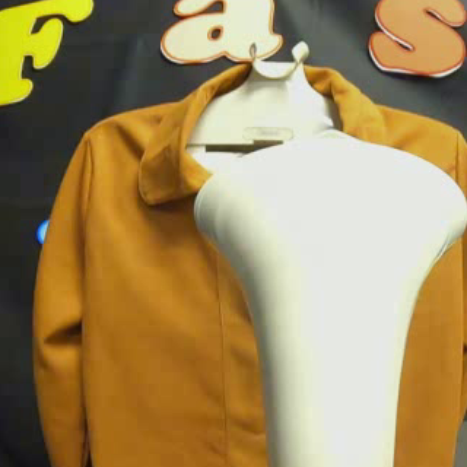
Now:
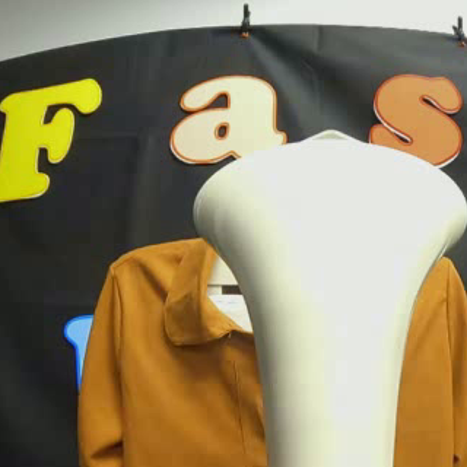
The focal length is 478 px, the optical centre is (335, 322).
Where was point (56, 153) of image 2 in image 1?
[41, 60]
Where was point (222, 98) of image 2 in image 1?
[218, 4]
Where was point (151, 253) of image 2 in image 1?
[129, 116]
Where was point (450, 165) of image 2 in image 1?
[452, 75]
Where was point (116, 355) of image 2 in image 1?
[80, 225]
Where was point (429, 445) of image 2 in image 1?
[437, 328]
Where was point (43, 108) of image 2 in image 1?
[31, 20]
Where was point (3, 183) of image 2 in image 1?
out of view
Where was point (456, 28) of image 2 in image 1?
out of view
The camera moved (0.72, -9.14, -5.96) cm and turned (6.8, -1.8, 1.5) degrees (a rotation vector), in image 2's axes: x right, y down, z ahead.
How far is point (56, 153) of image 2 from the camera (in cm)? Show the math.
Same point in image 1: (41, 60)
Lens distortion: too large to triangulate
Depth by eye: about 81.2 cm
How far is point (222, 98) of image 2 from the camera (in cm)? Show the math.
Same point in image 1: (218, 4)
Lens distortion: too large to triangulate
Depth by eye: about 85.7 cm
